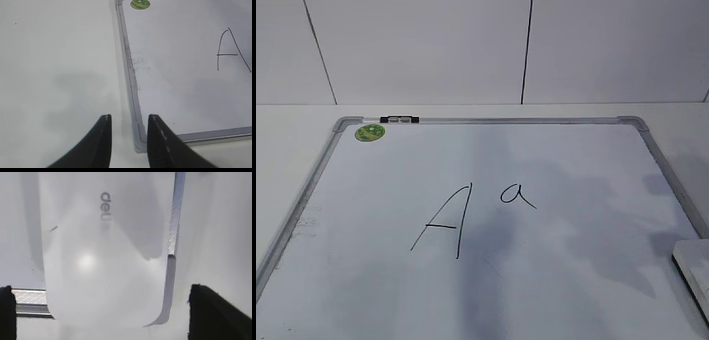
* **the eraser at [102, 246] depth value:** 16.2 centimeters.
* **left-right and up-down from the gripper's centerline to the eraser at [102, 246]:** Right 0.2 centimeters / up 0.3 centimeters.
